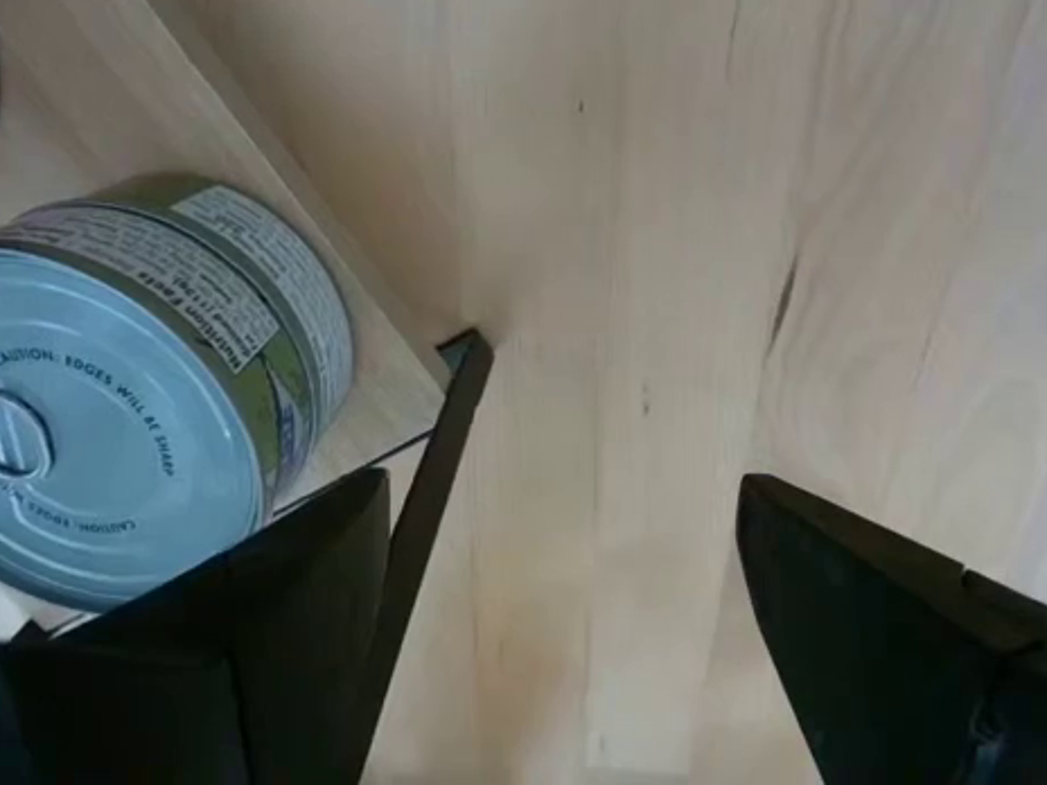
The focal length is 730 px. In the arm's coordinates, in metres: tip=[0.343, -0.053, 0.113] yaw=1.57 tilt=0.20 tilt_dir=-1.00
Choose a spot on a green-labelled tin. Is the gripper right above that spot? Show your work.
Green-labelled tin: pixel (84, 391)
Going straight down, the gripper lands at: (599, 271)
Offset right in the image ≈ -0.093 m
Offset up in the image ≈ 0.004 m
Image right, in the arm's axes = (cos(yaw), sin(yaw)) = (cos(1.57), sin(1.57)) = (0.001, 1.000)
Image up, in the arm's axes = (-sin(yaw), cos(yaw)) = (-1.000, 0.001)
Move = offset right × image right + offset up × image up = -0.093 × (0.001, 1.000) + 0.004 × (-1.000, 0.001) = (-0.004, -0.093) m
New position = tip + move = (0.343, -0.053) + (-0.004, -0.093) = (0.339, -0.146) m
Length of the move = √((-0.004)² + (-0.093)²) = 0.093 m
Lined up (within 0.02 m)? 0.093 ≥ 0.02, so no
